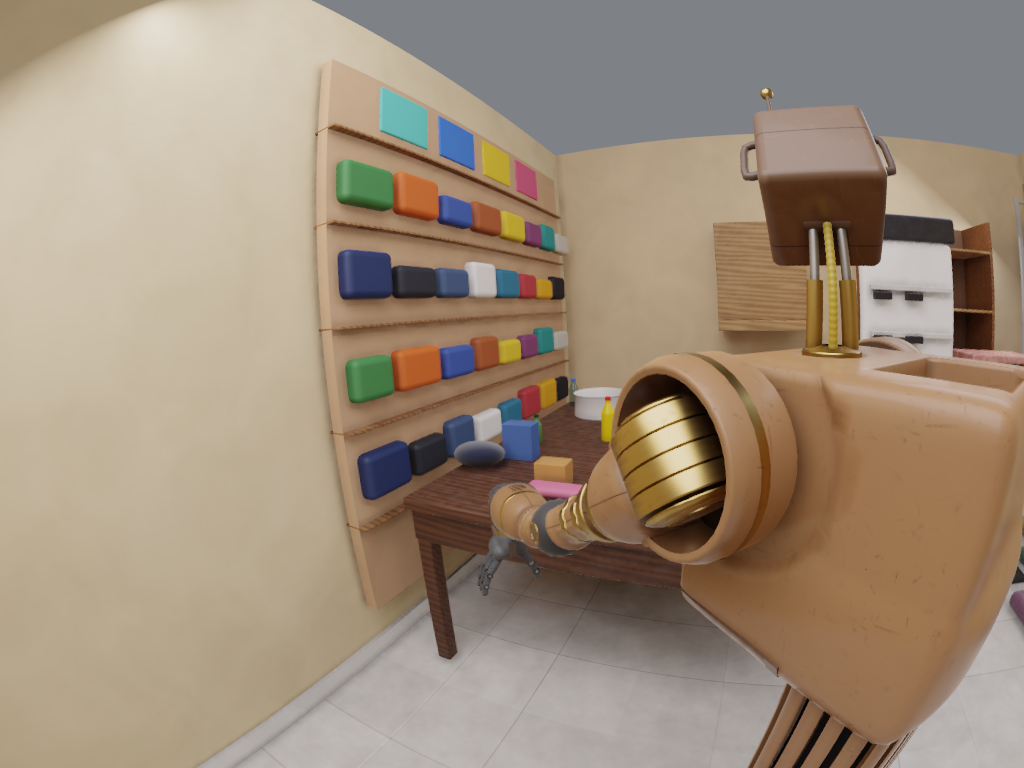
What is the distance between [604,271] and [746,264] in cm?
122.9

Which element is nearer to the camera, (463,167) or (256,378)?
(256,378)

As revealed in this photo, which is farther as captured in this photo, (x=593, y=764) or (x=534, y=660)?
(x=534, y=660)

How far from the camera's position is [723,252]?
10.201ft

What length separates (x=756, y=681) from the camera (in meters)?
1.375

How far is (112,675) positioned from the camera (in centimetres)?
72.1

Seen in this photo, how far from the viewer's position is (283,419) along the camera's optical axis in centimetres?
143.1

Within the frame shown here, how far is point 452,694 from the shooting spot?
1539 mm

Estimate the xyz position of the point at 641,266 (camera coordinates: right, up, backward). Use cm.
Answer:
(109.9, 99.8, -356.6)

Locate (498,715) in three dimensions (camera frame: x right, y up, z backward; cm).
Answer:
(-5.4, -131.5, -141.7)

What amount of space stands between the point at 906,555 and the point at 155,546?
158.5 centimetres

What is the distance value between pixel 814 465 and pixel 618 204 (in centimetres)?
367.3

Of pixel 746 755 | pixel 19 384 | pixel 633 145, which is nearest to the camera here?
pixel 19 384

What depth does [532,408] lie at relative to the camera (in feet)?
9.790

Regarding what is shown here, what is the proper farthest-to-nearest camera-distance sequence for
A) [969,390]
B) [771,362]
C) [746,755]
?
[746,755] > [771,362] > [969,390]

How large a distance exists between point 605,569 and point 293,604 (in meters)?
1.168

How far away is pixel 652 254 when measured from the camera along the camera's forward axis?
3.504 m

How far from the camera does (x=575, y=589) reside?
2291 millimetres

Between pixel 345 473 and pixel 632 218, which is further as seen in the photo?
pixel 632 218

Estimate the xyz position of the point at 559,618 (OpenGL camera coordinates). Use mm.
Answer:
(243, -1200, -2043)

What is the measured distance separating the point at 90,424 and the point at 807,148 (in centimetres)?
157.4

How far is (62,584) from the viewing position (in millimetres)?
660

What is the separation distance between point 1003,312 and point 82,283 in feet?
18.037
